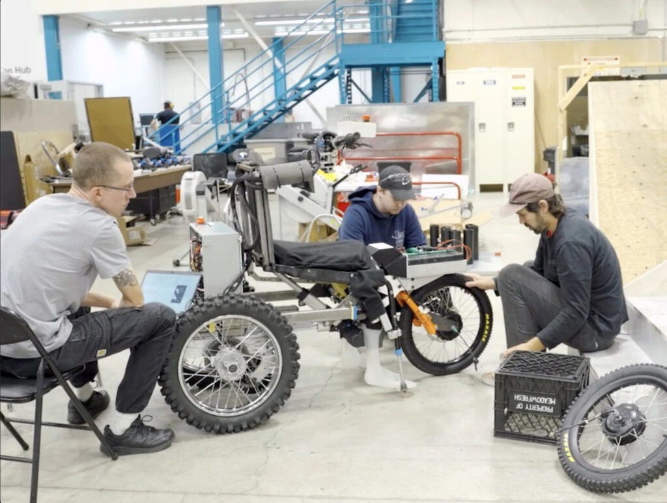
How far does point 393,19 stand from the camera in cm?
1284

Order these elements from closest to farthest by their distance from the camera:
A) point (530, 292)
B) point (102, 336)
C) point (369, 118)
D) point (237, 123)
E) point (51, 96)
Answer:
1. point (102, 336)
2. point (530, 292)
3. point (369, 118)
4. point (51, 96)
5. point (237, 123)

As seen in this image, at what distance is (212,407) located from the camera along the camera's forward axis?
10.7 feet

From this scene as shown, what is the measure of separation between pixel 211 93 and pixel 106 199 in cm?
1178

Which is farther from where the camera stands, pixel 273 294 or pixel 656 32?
pixel 656 32

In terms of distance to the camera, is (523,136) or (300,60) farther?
(300,60)

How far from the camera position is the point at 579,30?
12727 millimetres

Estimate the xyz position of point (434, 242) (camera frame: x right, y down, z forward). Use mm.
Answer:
(852, -79, 6316)

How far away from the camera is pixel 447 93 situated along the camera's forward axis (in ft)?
40.1

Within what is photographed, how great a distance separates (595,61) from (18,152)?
8973 millimetres

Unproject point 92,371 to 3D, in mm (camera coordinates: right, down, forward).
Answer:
(-1054, 525, 3279)

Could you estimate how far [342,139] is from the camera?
4562mm

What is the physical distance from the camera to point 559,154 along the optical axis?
337 inches

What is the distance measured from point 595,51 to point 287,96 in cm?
524

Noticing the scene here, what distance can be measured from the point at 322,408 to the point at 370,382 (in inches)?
12.3

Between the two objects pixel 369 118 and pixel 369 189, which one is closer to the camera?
pixel 369 189

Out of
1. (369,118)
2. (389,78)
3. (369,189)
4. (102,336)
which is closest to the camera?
(102,336)

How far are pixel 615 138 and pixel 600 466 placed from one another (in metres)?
3.05

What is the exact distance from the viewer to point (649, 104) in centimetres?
537

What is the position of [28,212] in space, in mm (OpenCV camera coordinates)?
(-1161, -147, 2855)

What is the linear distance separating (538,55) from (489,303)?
9.87 meters

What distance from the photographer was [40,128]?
9094 millimetres

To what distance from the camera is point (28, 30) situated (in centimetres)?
1451
